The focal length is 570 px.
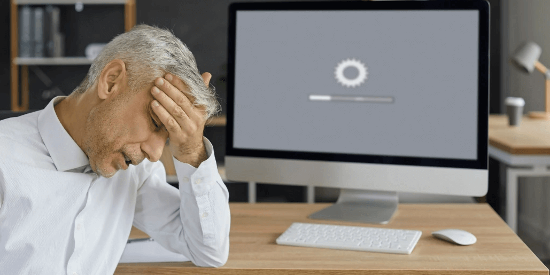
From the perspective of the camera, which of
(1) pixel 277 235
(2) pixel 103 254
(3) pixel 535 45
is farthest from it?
(3) pixel 535 45

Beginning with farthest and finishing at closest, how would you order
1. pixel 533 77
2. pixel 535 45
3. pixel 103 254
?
pixel 533 77
pixel 535 45
pixel 103 254

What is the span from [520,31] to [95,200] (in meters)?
3.74

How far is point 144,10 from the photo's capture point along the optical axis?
14.1 feet

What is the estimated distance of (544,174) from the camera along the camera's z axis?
2.24 m

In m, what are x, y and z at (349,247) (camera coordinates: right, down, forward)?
(0.15, 0.21, 1.11)

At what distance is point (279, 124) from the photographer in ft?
4.51

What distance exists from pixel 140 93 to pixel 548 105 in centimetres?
293

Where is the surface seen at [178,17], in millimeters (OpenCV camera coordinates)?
(-728, -909, 4298)

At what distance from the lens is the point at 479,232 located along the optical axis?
125 cm

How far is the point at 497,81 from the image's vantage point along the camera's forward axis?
430cm

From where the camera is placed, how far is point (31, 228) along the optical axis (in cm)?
88

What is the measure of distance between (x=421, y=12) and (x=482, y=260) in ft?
1.85

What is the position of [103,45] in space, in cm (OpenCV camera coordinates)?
(-127, -68, 418)

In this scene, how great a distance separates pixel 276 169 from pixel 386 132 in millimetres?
276

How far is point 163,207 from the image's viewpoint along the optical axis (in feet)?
3.72

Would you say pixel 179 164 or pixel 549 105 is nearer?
pixel 179 164

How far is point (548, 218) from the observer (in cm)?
346

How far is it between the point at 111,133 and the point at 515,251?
0.79m

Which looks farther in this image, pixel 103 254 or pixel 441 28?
pixel 441 28

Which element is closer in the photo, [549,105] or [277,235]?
[277,235]

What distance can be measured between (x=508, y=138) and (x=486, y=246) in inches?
56.4

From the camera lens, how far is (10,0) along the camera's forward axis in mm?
4081
